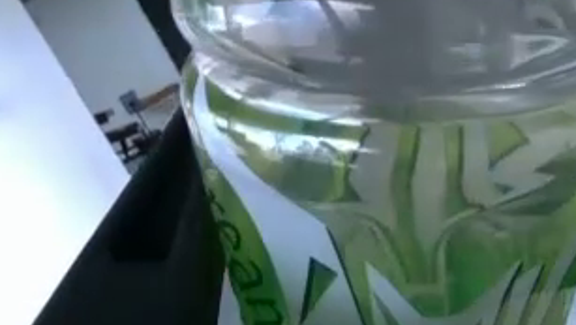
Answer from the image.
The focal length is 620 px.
<question>Depth reading at point (64,245)?</question>
<answer>Around 2.98 m.</answer>
<question>Depth reading at point (53,241)?</question>
<answer>Around 2.96 m.</answer>
<question>Depth reading at point (17,263)?</question>
<answer>Around 2.92 m.</answer>
